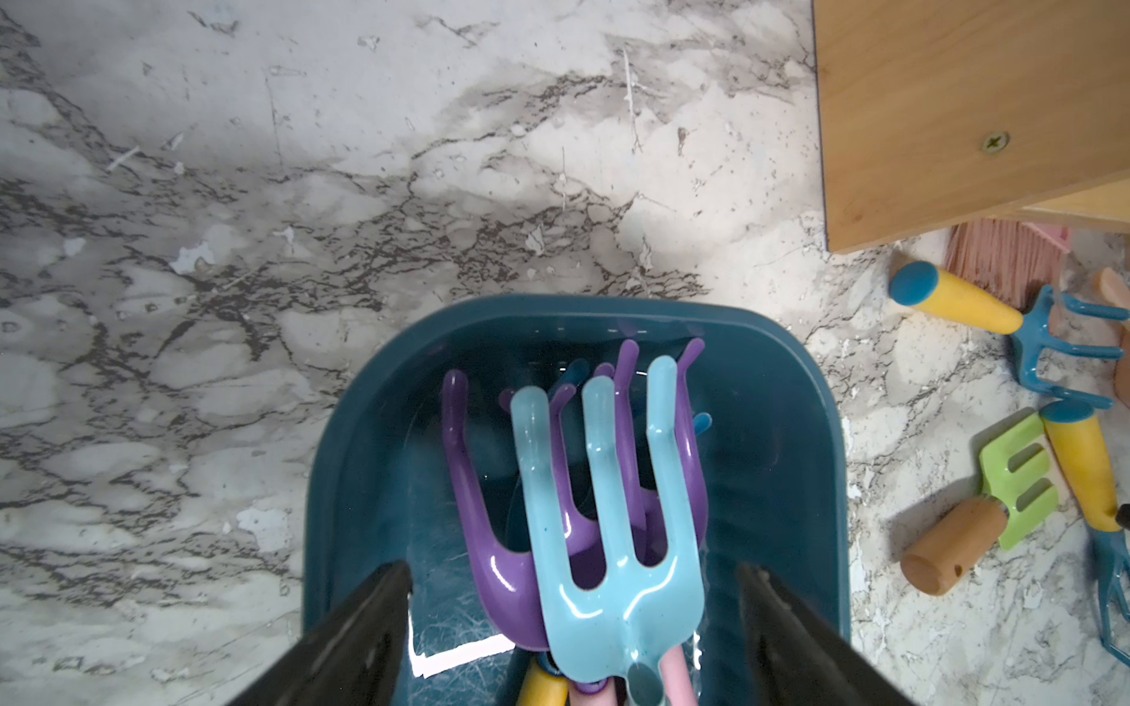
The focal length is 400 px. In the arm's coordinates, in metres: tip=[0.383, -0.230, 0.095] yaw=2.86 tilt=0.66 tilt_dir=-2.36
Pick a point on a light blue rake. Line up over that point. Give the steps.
Light blue rake: at (612, 549)
Going straight down, the gripper lands at: (546, 554)
Error right in the picture ~ 0.020 m
Error up in the picture ~ 0.000 m
Picture right, in the arm's axes = (cos(yaw), sin(yaw)) = (cos(2.86), sin(2.86)) = (-0.961, 0.278)
Picture up, in the arm's axes = (-sin(yaw), cos(yaw)) = (-0.278, -0.961)
Move = error right * picture right + error up * picture up = 0.020 * (-0.961, 0.278) + 0.000 * (-0.278, -0.961) = (-0.019, 0.006) m
New position = tip + move = (0.383, -0.230) + (-0.019, 0.006) = (0.364, -0.224) m
Distance to move = sqrt((-0.019)**2 + 0.006**2) = 0.01992 m
Already lined up (within 0.02 m)? 0.01992 < 0.02, so yes
